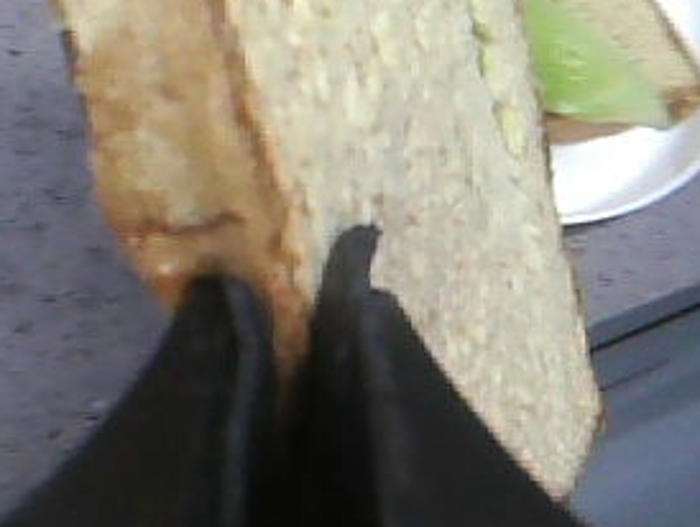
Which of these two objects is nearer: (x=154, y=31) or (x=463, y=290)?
(x=154, y=31)

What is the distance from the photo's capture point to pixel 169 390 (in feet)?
0.311

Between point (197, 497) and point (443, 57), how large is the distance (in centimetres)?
8.4

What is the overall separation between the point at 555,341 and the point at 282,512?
7.7cm

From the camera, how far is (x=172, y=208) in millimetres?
111

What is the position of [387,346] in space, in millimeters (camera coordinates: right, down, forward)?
(3, 6, 102)

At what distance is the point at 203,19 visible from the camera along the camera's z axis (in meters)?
0.106

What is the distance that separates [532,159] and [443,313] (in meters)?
0.040

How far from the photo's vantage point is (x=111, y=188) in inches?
4.40

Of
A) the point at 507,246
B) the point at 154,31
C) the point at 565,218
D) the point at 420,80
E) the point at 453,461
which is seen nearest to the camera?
the point at 453,461

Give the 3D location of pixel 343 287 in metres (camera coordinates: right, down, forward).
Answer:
(-0.001, 0.002, 0.113)

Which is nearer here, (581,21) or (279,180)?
(279,180)

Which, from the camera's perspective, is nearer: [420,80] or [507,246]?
[420,80]

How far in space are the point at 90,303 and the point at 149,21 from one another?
8.24 inches

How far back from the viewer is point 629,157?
377mm

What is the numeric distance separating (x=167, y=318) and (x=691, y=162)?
0.530 ft

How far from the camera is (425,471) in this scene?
84mm

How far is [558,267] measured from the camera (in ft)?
0.592

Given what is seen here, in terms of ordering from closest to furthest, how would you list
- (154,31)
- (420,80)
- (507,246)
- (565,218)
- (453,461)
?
(453,461) < (154,31) < (420,80) < (507,246) < (565,218)

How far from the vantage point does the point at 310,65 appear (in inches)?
4.67

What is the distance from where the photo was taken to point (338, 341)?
104mm

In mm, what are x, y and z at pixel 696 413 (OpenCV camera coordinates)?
(355, 150, 1342)

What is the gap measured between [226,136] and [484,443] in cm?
3.5
